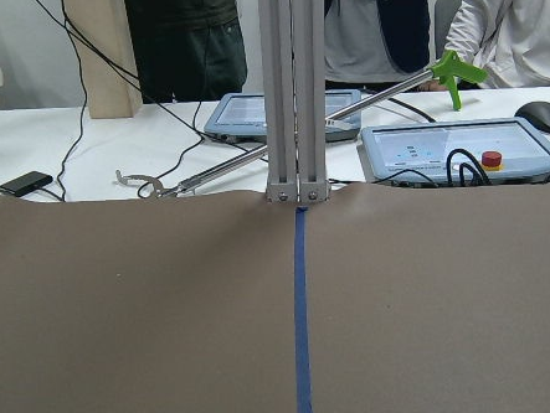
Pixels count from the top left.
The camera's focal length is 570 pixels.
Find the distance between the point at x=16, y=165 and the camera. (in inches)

Approximately 41.4 in.

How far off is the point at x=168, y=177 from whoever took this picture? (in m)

Approximately 0.977 m.

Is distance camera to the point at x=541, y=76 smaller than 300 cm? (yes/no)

Yes.

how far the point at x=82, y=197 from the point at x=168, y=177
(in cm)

Approximately 14.1 cm.

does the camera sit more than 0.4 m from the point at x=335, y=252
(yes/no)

Yes.

